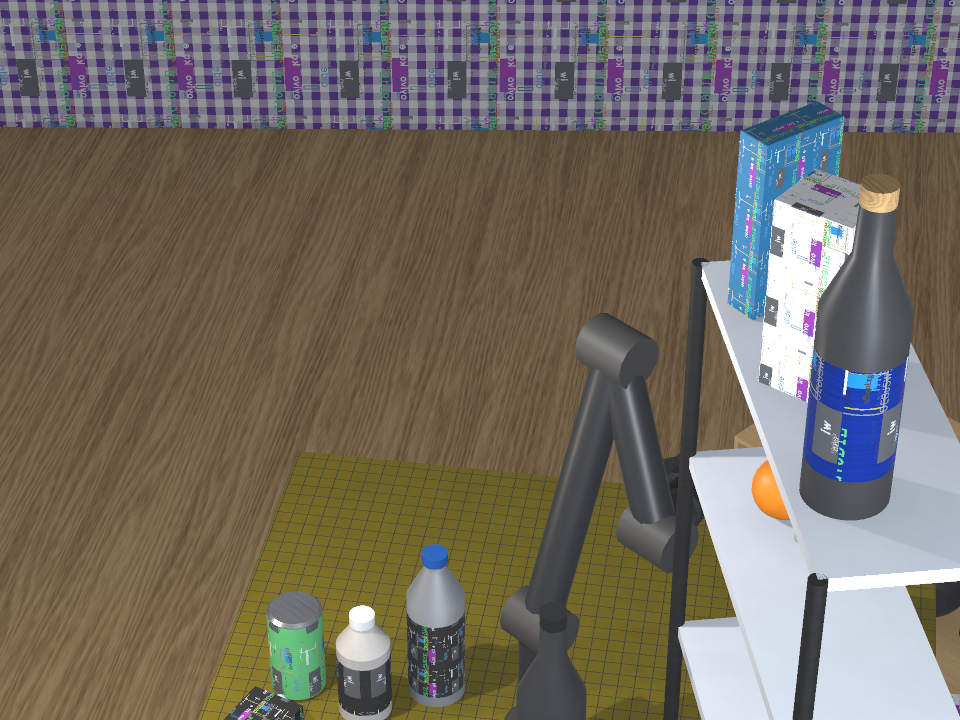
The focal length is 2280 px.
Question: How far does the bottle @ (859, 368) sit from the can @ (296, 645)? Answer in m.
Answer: Around 1.07 m.

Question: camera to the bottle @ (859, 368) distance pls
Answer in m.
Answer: That's 1.80 m.

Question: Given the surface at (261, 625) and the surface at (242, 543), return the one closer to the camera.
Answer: I'd say the surface at (261, 625).

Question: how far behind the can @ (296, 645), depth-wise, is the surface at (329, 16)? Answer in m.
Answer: 2.77 m behind.

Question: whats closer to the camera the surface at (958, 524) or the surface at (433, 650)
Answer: Closer: the surface at (958, 524)

